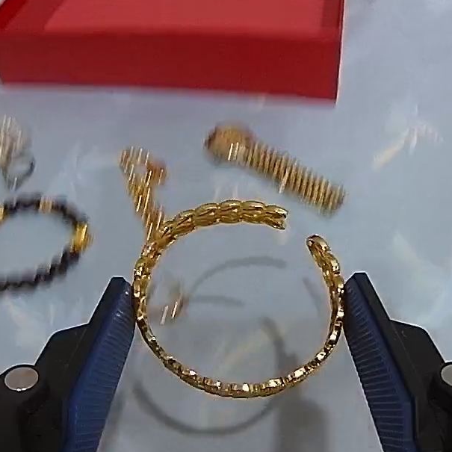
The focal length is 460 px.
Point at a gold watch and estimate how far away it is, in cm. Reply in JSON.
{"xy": [275, 169], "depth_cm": 23.1}
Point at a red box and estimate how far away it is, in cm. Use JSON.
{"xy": [163, 60], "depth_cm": 26.1}
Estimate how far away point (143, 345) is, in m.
0.17
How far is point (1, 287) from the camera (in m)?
0.19
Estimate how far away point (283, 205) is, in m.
0.22
